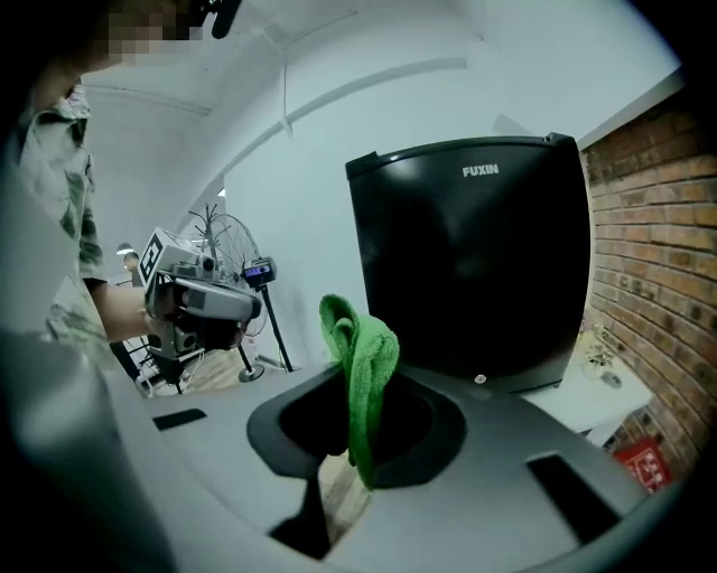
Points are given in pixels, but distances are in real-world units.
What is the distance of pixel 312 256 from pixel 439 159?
1.000 m

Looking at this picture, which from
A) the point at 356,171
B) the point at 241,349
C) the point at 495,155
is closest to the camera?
the point at 495,155

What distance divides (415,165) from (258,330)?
6.082ft

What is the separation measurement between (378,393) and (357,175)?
0.299 m

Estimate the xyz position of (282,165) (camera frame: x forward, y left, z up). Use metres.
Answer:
(1.035, 0.569, 0.857)

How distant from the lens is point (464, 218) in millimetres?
213

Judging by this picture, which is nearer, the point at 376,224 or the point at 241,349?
the point at 376,224

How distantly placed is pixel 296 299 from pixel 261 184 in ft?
3.226

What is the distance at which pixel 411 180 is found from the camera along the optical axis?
0.227 m

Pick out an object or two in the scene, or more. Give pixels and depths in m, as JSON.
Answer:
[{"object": "cloth", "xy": [361, 370], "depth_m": 0.081}]

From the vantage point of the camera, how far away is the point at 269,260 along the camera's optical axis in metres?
0.983

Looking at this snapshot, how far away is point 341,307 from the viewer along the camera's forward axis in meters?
0.110

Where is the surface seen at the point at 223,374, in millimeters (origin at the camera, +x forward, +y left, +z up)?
(1512, 1599, -1084)

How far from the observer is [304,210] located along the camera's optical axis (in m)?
1.046

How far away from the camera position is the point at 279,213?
113.1cm

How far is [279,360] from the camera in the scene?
1.531 m

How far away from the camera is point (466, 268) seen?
0.230 meters

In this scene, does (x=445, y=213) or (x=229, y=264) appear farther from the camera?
(x=229, y=264)
